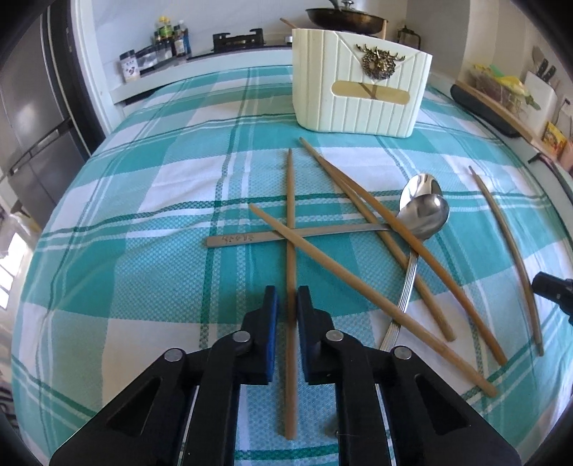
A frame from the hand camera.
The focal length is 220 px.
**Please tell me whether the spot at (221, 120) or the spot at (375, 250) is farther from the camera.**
The spot at (221, 120).

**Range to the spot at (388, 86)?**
18.2 cm.

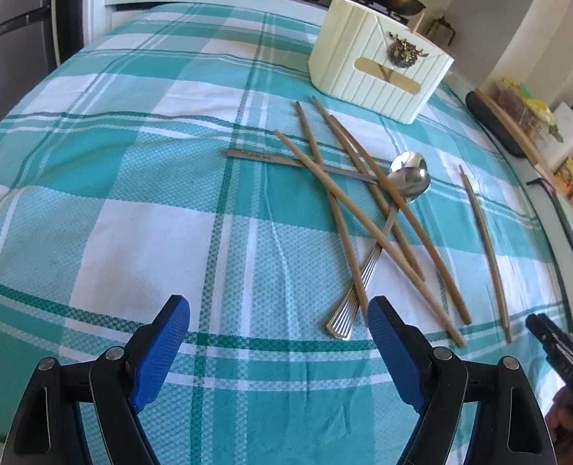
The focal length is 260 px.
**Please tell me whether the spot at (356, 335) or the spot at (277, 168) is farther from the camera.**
The spot at (277, 168).

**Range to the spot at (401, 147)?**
28.2 cm.

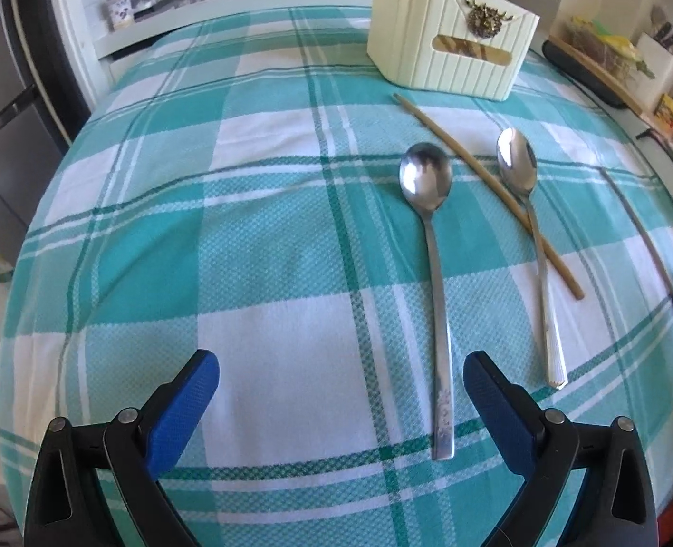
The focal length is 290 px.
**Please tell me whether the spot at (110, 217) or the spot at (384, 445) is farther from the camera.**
The spot at (110, 217).

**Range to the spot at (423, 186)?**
16.4 cm.

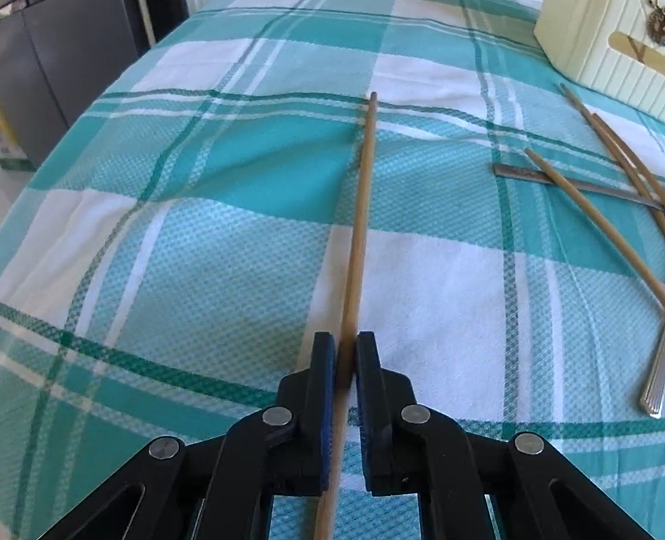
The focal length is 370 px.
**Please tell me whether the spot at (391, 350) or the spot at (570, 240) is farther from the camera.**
The spot at (570, 240).

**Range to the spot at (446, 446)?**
6.5 cm.

